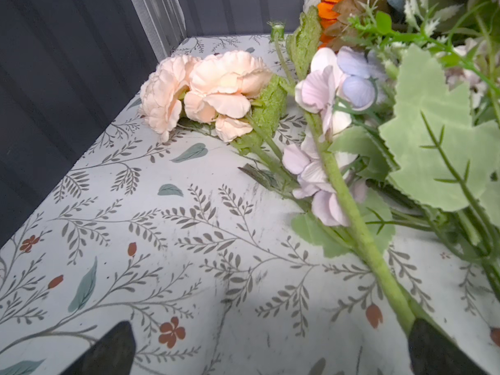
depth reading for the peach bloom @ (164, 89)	21 centimeters
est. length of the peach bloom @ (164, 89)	6 centimeters
